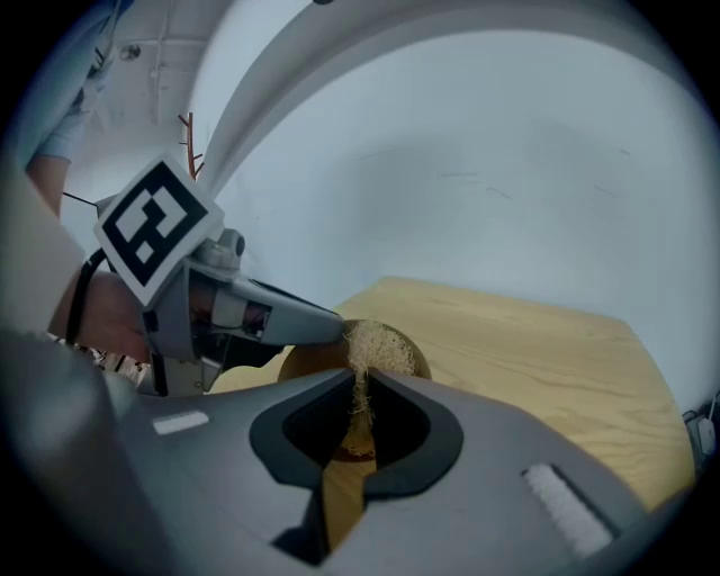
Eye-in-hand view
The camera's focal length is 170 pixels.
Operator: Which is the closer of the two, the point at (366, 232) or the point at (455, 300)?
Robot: the point at (455, 300)
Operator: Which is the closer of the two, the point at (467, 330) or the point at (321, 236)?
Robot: the point at (467, 330)
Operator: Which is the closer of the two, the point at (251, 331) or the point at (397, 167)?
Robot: the point at (251, 331)
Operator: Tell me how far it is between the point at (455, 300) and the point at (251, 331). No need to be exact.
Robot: 32 cm
